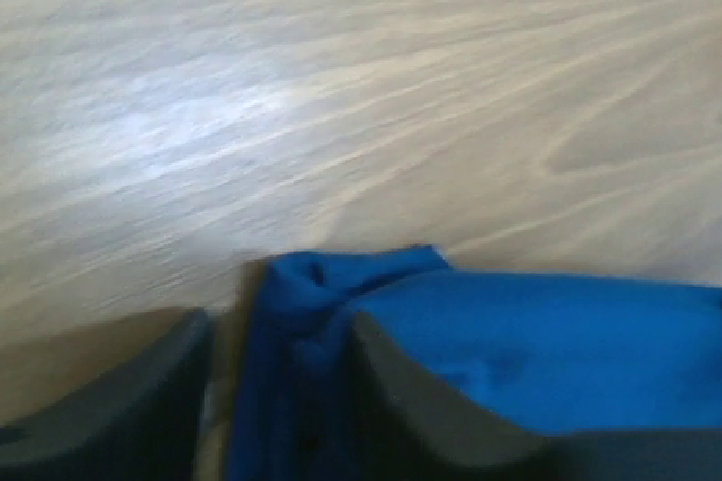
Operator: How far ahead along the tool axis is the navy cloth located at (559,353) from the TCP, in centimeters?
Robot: 1.8cm
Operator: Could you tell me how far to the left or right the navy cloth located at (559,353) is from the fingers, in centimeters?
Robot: 9.0cm right
